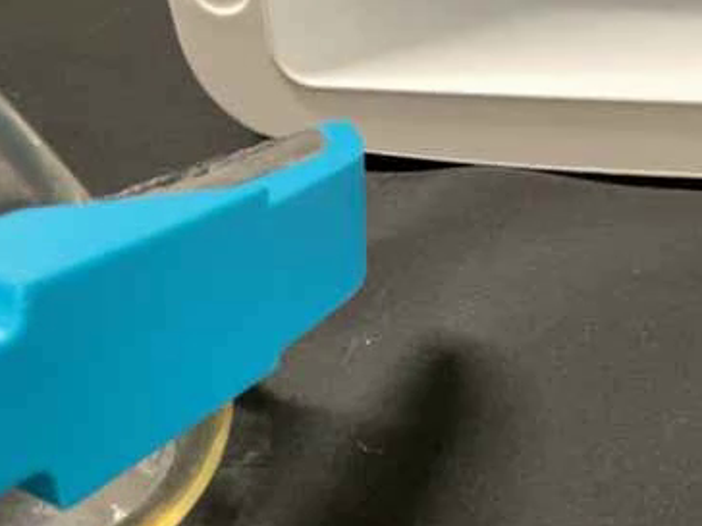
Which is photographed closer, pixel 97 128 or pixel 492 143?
pixel 492 143

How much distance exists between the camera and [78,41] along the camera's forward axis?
1.225ft

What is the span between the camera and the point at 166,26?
376 mm

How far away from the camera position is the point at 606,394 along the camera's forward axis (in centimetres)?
20.1

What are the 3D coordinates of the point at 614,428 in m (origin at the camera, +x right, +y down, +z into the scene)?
(0.062, 0.039, 0.193)

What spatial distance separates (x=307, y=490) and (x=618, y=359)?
8.4 centimetres

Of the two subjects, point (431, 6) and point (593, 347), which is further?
point (431, 6)

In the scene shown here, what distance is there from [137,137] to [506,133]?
0.442 feet

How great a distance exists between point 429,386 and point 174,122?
6.28 inches

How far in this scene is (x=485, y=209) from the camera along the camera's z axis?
256 mm

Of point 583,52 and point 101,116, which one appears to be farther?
point 101,116

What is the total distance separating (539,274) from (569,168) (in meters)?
0.05

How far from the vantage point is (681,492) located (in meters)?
0.18

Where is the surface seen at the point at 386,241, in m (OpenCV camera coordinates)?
(0.011, -0.006, 0.250)

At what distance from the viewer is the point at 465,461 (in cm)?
19.1

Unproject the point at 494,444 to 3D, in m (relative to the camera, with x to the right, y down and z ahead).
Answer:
(0.034, 0.043, 0.194)

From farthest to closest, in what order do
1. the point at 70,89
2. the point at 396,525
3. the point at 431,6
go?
the point at 70,89 > the point at 431,6 > the point at 396,525

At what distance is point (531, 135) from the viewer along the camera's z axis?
10.15 inches

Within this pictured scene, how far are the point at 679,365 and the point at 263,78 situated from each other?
15.0 centimetres

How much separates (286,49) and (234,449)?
129 millimetres

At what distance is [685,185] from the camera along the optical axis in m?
0.26

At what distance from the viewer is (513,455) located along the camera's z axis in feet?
0.63

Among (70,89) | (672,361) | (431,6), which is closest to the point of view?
(672,361)
